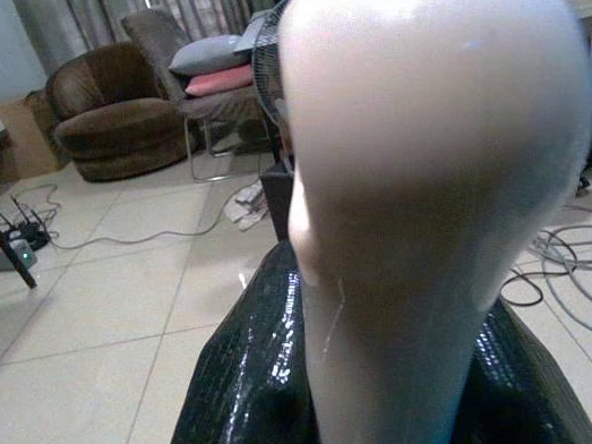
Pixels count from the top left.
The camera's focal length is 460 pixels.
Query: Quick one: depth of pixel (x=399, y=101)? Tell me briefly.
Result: Roughly 5.1 centimeters from the viewpoint.
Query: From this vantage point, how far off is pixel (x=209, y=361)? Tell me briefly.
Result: It's roughly 6.6 centimeters from the lens.
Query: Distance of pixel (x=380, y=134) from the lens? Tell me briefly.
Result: Depth: 5.2 centimeters.
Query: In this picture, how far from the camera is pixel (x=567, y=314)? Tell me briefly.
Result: Roughly 111.0 centimeters from the viewpoint.
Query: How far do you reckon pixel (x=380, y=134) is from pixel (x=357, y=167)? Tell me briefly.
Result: Somewhere around 0.5 centimeters.
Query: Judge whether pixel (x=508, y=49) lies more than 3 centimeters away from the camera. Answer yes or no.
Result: Yes
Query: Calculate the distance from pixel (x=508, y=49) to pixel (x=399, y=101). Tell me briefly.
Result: Roughly 1.4 centimeters in a straight line.
